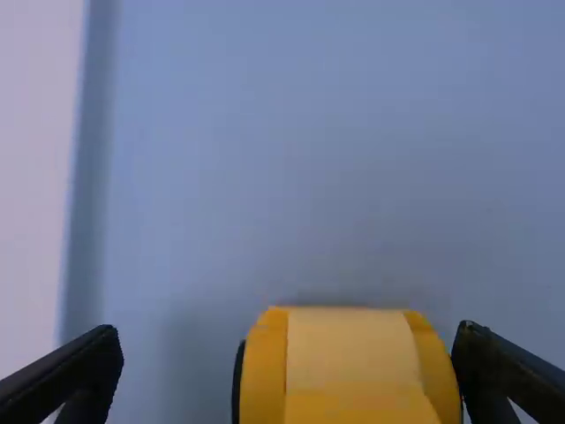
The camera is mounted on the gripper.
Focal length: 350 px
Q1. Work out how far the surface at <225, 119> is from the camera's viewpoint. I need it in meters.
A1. 0.136 meters

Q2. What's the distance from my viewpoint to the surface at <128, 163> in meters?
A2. 0.134 meters

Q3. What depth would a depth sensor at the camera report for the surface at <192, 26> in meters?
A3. 0.143 meters

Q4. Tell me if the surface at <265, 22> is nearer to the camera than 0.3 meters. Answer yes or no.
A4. yes

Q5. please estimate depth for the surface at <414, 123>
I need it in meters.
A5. 0.131 meters

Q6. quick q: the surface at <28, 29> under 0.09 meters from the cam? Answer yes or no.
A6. no

